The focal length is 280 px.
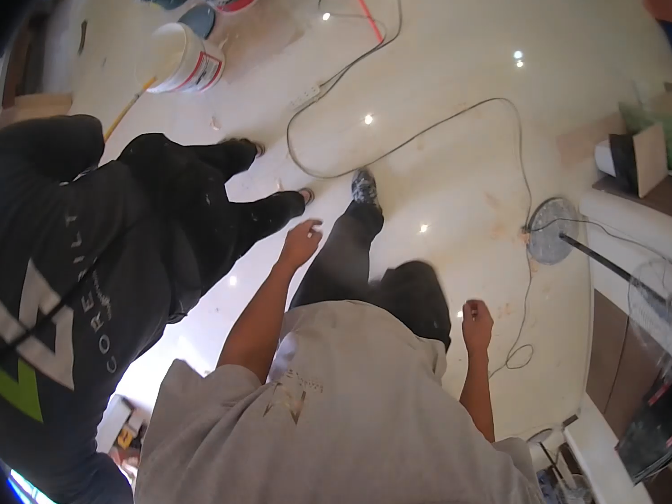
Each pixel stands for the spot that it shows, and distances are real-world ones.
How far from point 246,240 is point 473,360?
2.254 ft

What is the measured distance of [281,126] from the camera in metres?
1.175

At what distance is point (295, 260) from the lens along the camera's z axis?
56.1cm

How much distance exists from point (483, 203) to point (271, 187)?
1.045 meters

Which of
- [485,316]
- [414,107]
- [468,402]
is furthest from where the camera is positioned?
[414,107]

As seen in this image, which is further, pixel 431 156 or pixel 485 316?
pixel 431 156

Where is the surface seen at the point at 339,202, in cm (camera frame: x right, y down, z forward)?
(1.4, -22.9, 128.0)

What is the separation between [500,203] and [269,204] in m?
1.097

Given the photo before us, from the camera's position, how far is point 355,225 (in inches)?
33.78

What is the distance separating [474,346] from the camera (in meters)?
0.541

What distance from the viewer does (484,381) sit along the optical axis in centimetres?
48.1

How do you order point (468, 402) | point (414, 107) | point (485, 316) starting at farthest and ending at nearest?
point (414, 107) > point (485, 316) > point (468, 402)

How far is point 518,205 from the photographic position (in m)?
1.195

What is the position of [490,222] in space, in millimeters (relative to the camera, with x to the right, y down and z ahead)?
(777, -156, 1239)

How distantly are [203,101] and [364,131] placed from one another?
2.723 feet

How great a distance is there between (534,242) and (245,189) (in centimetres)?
157.8

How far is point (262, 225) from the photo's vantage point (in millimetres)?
881

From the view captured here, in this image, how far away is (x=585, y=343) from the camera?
154.2 cm

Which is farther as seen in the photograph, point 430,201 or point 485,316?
point 430,201

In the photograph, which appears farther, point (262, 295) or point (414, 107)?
point (414, 107)

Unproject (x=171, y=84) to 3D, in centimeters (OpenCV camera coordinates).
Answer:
(-69.2, -67.2, 81.5)

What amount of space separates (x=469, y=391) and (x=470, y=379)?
30 mm

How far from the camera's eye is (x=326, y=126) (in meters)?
1.165
